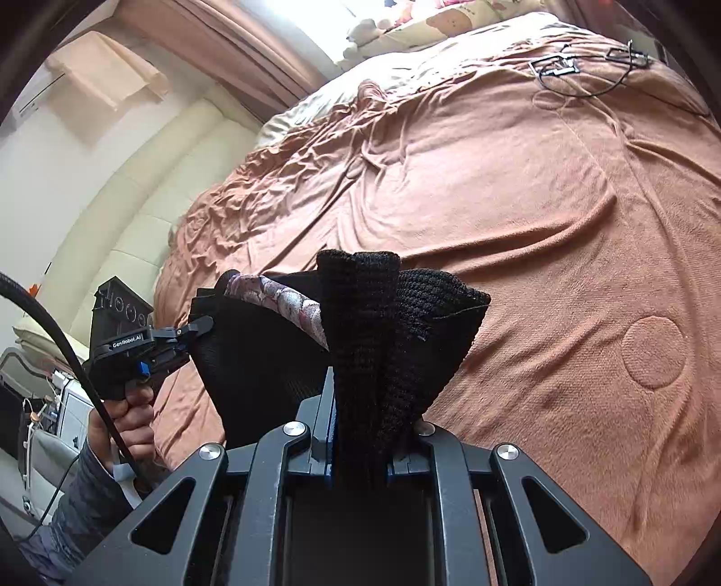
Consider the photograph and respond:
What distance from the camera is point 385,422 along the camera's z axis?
75mm

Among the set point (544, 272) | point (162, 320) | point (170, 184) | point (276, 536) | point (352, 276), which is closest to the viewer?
point (276, 536)

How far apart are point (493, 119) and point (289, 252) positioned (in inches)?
14.44

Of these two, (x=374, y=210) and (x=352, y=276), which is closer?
(x=352, y=276)

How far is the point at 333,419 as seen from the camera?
85 millimetres

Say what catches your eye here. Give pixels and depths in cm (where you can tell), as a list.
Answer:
- cream padded headboard [149,194]: 97.5 cm
- floral-patterned band [280,293]

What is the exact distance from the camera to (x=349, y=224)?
0.359 metres

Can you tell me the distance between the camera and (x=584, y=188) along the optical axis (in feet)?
0.524

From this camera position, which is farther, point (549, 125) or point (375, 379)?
point (549, 125)

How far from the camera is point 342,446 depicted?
7.8cm

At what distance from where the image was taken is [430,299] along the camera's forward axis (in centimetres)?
7.2

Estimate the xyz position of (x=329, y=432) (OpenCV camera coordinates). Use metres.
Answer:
(-0.008, 0.039, 0.080)

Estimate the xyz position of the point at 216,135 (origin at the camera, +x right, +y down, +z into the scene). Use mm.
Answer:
(-814, -980, 1278)

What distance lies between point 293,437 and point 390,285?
0.169 feet

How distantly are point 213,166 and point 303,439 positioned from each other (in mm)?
1585

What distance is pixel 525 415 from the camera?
13.0 cm

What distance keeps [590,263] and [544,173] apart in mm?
108

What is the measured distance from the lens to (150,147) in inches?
39.76
